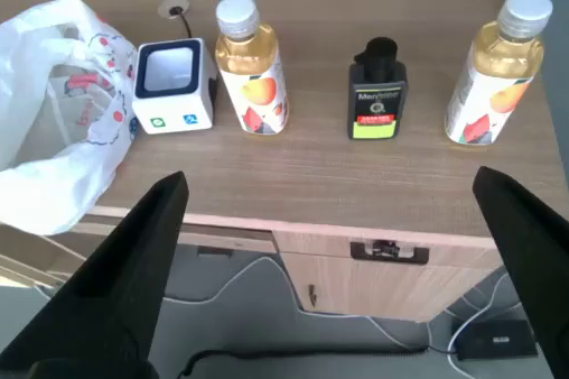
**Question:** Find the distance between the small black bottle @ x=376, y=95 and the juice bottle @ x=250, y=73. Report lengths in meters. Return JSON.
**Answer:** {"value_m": 0.138}

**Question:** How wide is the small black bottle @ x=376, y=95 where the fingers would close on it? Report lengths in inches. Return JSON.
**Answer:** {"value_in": 2.4}

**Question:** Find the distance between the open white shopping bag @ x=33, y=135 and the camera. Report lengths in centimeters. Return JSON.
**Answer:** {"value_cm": 52.9}

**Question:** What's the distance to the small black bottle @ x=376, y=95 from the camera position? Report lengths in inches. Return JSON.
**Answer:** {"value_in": 15.5}

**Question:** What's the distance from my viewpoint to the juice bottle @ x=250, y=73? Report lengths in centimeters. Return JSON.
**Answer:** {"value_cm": 38.3}

